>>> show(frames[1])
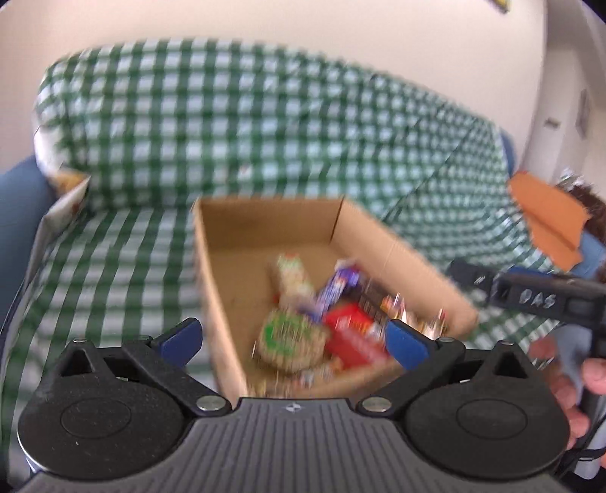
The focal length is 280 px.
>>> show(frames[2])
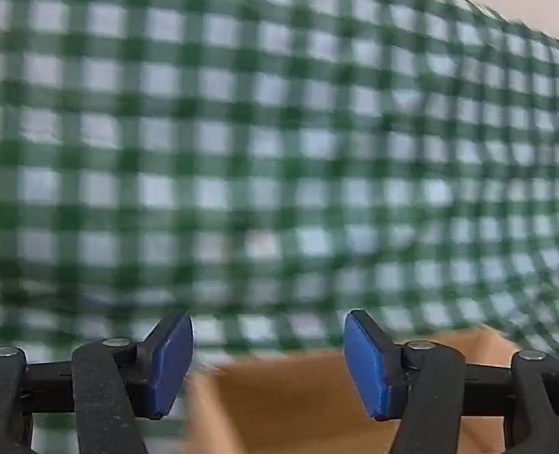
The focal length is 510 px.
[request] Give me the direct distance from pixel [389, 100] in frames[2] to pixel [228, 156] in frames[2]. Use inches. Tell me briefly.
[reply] Approximately 8.6 inches.
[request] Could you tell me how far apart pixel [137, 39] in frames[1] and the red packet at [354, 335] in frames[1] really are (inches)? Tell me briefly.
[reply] I get 35.0 inches.
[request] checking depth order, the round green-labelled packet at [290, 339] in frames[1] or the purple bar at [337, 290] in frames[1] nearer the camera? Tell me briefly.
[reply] The round green-labelled packet, by the look of it.
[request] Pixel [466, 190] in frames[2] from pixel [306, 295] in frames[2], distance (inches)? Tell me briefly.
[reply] My estimate is 10.9 inches.
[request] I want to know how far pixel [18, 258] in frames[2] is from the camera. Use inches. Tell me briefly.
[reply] Looks like 17.8 inches.
